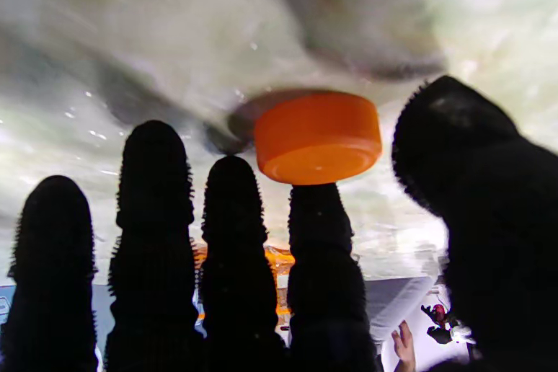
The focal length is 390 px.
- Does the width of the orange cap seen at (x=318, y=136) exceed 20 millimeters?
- yes
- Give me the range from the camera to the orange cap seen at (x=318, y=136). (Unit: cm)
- 9.4 centimeters
